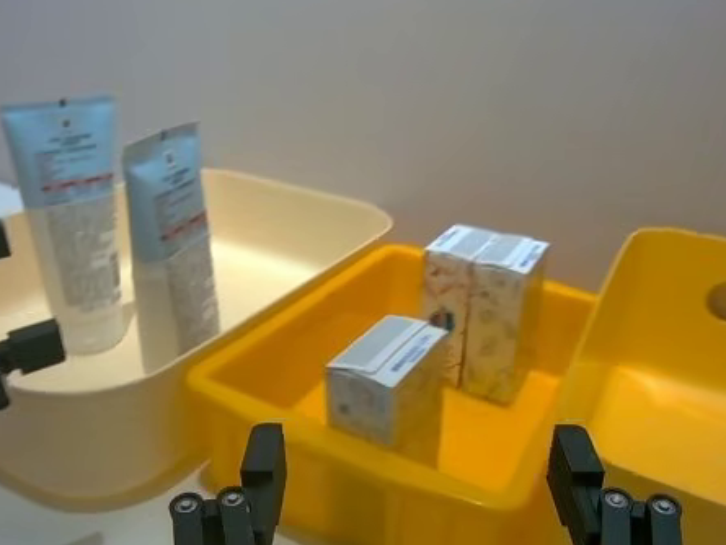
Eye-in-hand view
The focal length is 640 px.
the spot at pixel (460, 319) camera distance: 16.8 inches.
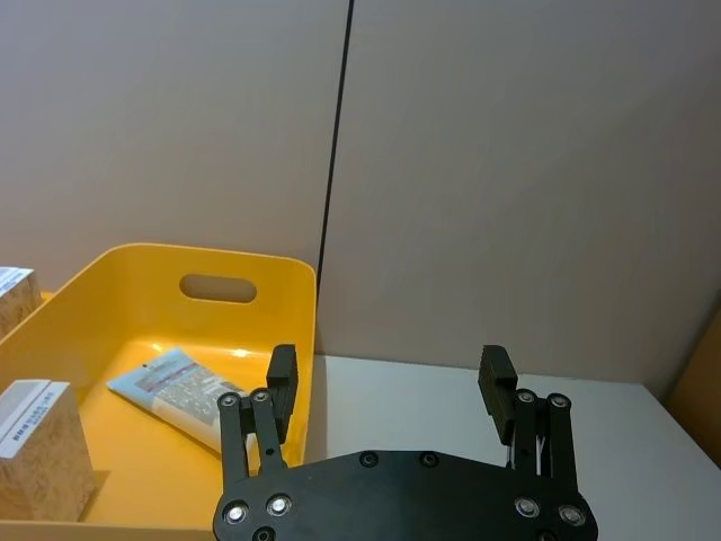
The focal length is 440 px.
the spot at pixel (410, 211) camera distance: 17.8 inches.
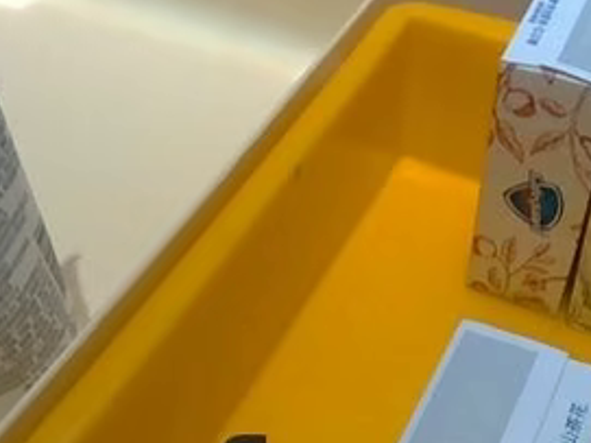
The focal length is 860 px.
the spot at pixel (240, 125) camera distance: 15.4 inches.
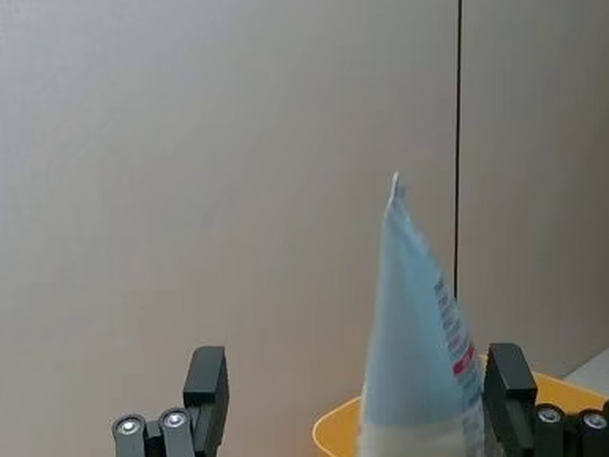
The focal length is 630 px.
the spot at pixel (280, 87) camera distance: 16.2 inches.
